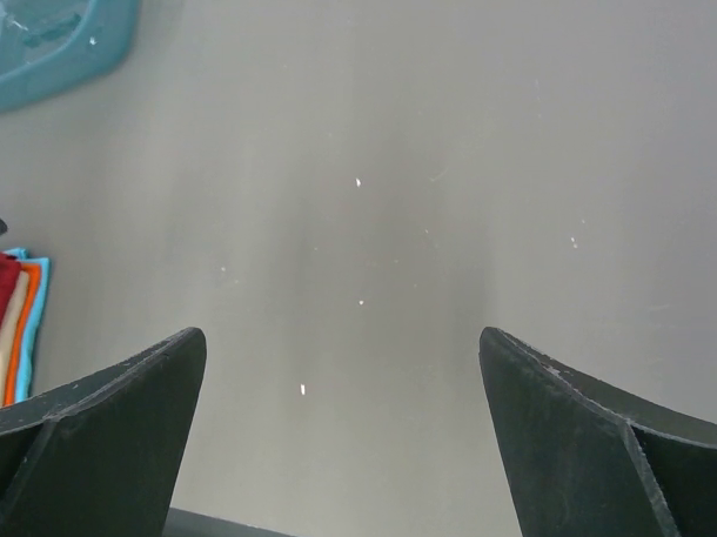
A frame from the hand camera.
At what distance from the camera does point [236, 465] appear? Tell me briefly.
Measured from the camera, point [236, 465] is 40.3 centimetres away.

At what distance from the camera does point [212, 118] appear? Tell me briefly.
Measured from the camera, point [212, 118] is 49.0 centimetres away.

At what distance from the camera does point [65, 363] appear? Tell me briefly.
Measured from the camera, point [65, 363] is 50.3 centimetres away.

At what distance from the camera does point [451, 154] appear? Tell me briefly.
Measured from the camera, point [451, 154] is 38.4 centimetres away.

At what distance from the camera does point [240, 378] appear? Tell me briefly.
Measured from the camera, point [240, 378] is 41.7 centimetres away.

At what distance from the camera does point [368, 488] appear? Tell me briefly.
Measured from the camera, point [368, 488] is 35.8 centimetres away.

